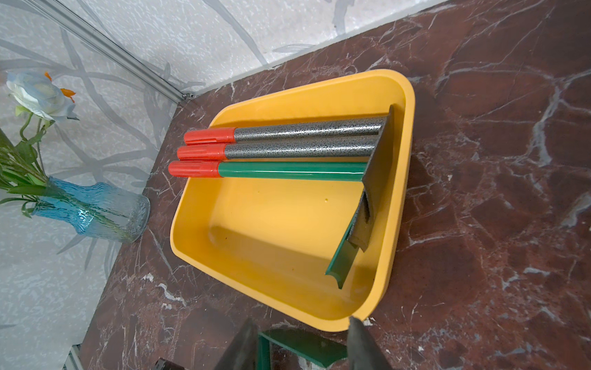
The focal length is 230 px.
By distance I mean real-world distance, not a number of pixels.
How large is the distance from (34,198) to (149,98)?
0.39 meters

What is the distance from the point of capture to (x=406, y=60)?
325mm

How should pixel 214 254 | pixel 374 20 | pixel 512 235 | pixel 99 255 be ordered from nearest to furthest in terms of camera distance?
pixel 512 235 < pixel 214 254 < pixel 374 20 < pixel 99 255

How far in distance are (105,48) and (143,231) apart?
46.9 cm

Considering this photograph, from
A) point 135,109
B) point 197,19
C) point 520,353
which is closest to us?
point 520,353

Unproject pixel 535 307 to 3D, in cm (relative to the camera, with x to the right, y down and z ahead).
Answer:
(18.8, 9.0, 17.6)

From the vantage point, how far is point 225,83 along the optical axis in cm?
62.6

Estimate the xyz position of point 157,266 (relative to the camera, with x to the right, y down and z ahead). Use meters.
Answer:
(-0.302, 0.167, 0.515)

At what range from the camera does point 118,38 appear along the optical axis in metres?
0.64

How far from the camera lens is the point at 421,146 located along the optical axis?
0.27 m

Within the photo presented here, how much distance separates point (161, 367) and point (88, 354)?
581mm

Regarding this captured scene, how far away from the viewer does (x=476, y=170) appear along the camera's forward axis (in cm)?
23.2

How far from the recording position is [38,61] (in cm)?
57.3

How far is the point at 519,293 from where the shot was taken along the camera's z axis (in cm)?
18.4

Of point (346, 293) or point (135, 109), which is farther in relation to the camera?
point (135, 109)

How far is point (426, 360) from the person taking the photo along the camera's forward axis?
0.20 meters

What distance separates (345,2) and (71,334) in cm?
96.6

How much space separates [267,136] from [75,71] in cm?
62.8

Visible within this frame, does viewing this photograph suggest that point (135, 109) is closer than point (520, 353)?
No

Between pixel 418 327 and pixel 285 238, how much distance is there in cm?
18.5

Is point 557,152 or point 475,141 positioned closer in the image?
point 557,152

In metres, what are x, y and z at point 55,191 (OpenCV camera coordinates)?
(-0.510, 0.014, 0.509)

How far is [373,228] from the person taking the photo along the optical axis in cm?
26.2
